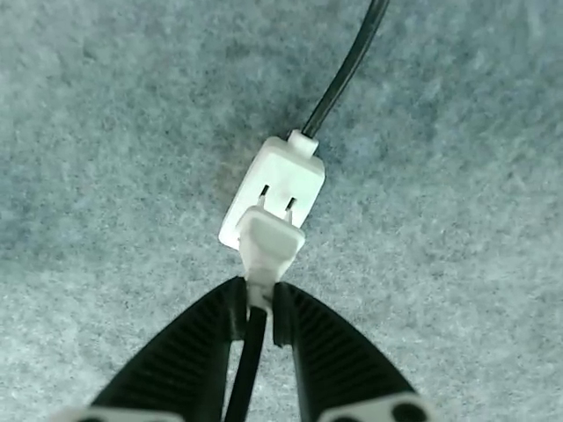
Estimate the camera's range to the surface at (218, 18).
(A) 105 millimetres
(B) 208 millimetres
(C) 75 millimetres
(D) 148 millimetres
D
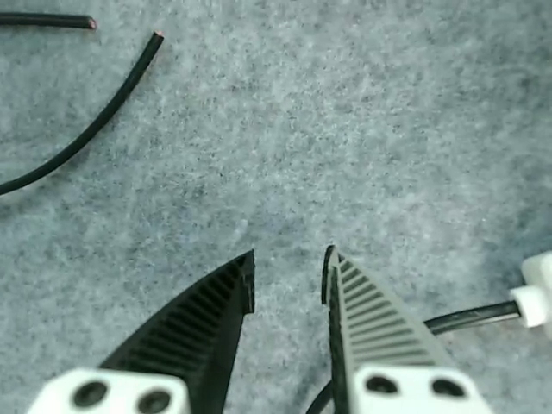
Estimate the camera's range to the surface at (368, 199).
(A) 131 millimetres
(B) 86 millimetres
A
